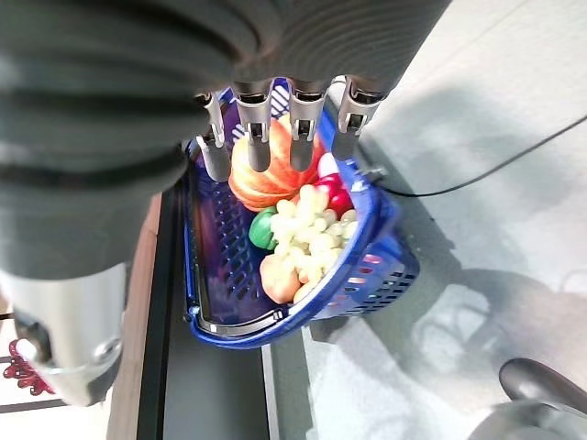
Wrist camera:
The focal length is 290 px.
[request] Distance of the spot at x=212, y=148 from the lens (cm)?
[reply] 15.3 centimeters or so.
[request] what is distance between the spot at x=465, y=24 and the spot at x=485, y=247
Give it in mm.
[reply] 525 millimeters
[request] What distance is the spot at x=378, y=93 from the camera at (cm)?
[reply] 10.8 centimeters.
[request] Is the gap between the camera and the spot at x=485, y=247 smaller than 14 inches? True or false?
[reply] False
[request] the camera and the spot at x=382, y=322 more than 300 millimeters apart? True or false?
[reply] True
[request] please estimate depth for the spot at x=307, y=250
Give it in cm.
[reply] Close to 47.8 centimeters.
